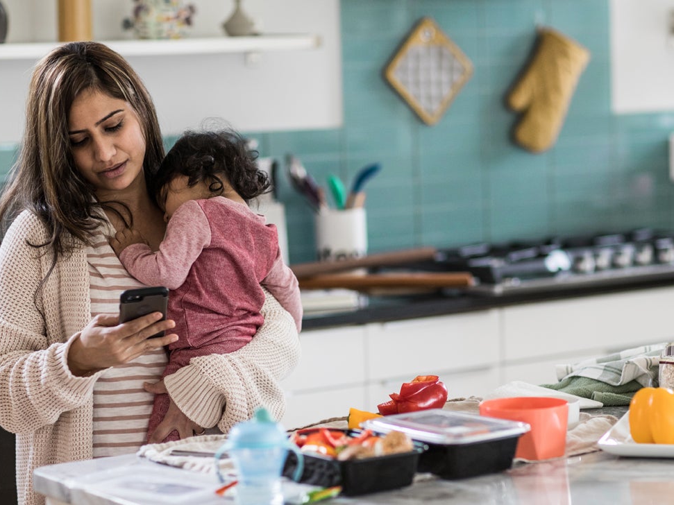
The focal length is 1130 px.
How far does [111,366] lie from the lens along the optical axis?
1819 millimetres

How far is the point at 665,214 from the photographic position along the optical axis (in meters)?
4.51

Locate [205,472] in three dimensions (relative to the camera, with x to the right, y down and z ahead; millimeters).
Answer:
(-182, 304, 1568)

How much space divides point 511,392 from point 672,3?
3010 mm

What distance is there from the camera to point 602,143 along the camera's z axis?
4.33 metres

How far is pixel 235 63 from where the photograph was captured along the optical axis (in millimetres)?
3610

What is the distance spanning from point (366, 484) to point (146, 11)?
2157 mm

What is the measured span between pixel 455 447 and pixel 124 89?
3.03ft

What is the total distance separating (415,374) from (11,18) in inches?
60.9

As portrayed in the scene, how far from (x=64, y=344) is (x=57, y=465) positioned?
243 millimetres

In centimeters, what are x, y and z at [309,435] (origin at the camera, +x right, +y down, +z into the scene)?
(-4, 25, 156)

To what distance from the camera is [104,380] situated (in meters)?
1.98

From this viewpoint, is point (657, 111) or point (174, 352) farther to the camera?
point (657, 111)

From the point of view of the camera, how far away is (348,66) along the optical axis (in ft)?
12.5

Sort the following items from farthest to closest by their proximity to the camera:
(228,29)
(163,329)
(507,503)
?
(228,29) > (163,329) > (507,503)

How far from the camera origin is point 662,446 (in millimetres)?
1603

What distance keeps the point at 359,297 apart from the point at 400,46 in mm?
981

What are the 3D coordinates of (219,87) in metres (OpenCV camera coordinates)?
(-0.37, -0.52, 3.59)

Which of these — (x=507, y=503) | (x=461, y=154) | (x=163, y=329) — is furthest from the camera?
(x=461, y=154)

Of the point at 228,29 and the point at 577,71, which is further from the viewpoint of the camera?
the point at 577,71

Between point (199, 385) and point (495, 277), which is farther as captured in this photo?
point (495, 277)

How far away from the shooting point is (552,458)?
5.33 feet

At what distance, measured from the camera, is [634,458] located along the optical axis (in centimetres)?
163
